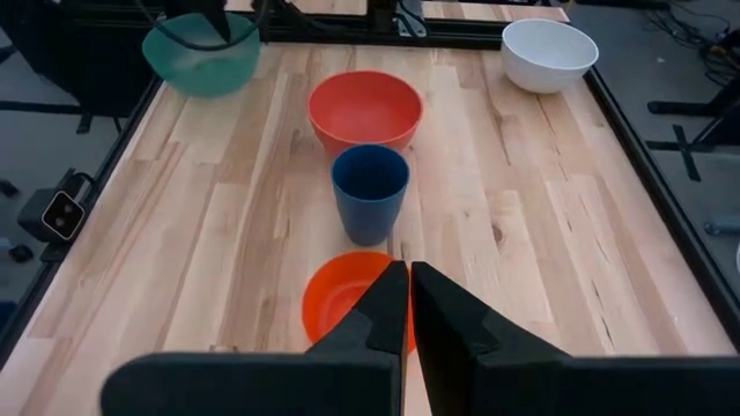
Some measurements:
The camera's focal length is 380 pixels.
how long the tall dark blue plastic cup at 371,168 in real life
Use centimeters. 10.6
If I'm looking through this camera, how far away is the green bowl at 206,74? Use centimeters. 55.2
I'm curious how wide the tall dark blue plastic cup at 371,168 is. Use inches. 3.0
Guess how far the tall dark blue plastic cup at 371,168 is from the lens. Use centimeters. 41.1
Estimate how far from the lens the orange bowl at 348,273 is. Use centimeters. 39.7
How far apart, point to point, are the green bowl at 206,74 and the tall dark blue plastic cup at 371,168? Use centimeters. 32.2
